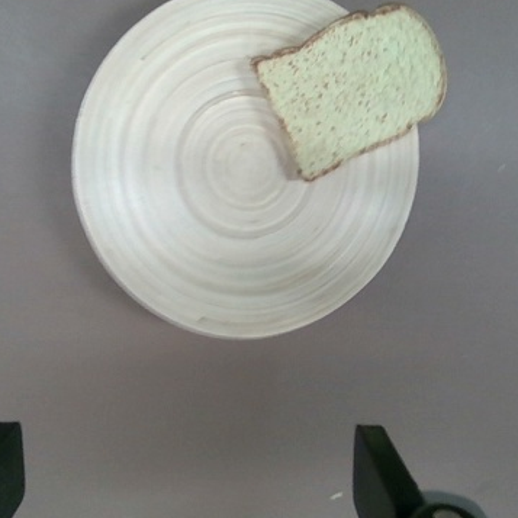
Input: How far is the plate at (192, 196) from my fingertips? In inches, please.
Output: 14.0 inches.
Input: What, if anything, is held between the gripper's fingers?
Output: Nothing
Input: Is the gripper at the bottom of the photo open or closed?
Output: The gripper is open, with its fingers spread wide apart.
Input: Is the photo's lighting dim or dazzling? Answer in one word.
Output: Dim
